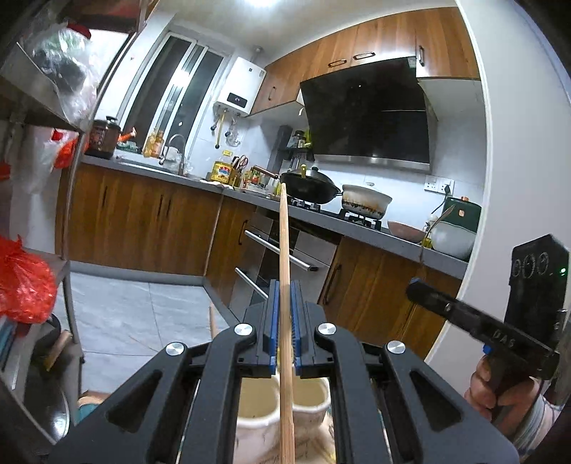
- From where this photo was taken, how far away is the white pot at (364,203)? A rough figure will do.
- Close to 0.90 meters.
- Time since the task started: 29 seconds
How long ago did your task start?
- Your task started 29 seconds ago.
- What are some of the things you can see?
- Wooden stick, cream holder, pans, stove, oven, cabinets, plastic bags
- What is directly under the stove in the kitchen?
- A built-in oven is under the stove.
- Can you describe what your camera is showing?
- A kitchen with wooden cabinets and pans on the stove, with black gripper fingers and an upright wooden stick in front of a cream holder in the foreground.
